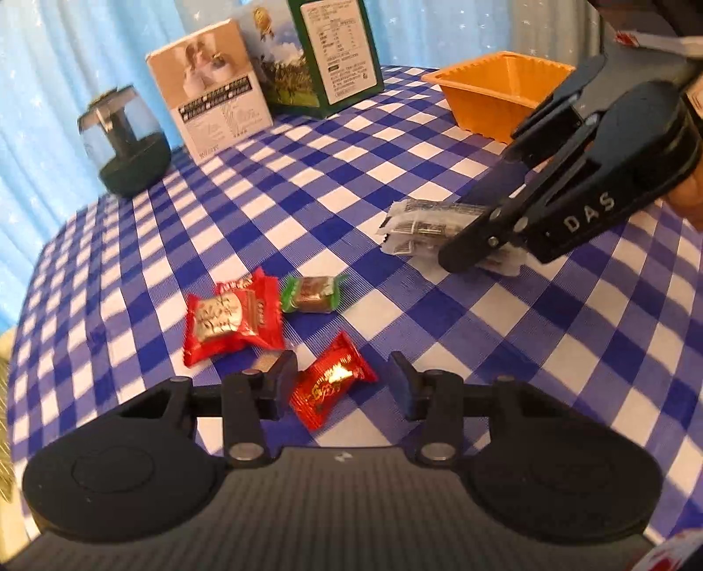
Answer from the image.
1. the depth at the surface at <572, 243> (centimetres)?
around 9.6 centimetres
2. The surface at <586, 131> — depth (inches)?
around 3.8 inches
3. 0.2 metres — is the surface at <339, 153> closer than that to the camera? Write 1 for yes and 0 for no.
0
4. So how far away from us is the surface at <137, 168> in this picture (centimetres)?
around 39.0 centimetres
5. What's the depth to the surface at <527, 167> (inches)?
around 6.5 inches
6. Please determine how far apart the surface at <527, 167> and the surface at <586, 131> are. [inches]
around 2.8 inches
